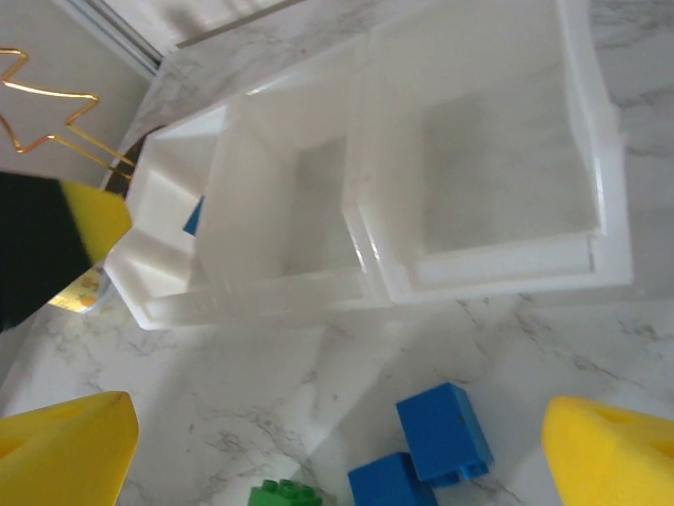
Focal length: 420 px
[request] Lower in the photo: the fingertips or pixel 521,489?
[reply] pixel 521,489
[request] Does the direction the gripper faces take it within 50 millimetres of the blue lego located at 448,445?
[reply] no
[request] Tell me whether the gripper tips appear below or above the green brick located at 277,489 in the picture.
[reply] above
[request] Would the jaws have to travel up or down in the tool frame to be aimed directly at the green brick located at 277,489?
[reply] down
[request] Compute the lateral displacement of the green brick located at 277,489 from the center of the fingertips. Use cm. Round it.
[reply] left 4 centimetres
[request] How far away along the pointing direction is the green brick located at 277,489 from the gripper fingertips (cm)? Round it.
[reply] approximately 9 centimetres
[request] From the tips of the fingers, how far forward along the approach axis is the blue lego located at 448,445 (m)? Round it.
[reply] approximately 0.07 metres
